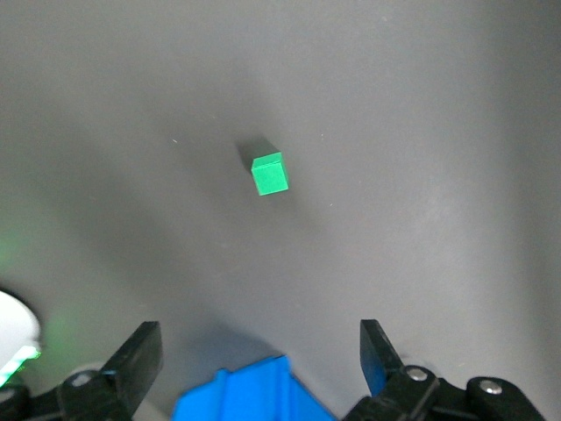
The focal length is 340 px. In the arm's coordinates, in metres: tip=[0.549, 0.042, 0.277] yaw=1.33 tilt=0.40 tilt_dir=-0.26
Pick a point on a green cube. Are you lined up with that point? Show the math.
Green cube: at (269, 174)
Spot straight below the gripper: (275, 160)
Gap right in the image ≈ -0.007 m
Gap up in the image ≈ -0.014 m
Image right, in the arm's axes = (cos(yaw), sin(yaw)) = (cos(1.33), sin(1.33)) = (0.238, 0.971)
Image up, in the arm's axes = (-sin(yaw), cos(yaw)) = (-0.971, 0.238)
Move = gap right × image right + gap up × image up = -0.007 × (0.238, 0.971) + (-0.014) × (-0.971, 0.238) = (0.012, -0.010) m
Goal = tip + move = (0.549, 0.042) + (0.012, -0.010) = (0.561, 0.032) m
Distance to move = √(0.012² + (-0.010)²) = 0.016 m
Lined up (within 0.02 m)? 0.016 < 0.02, so yes
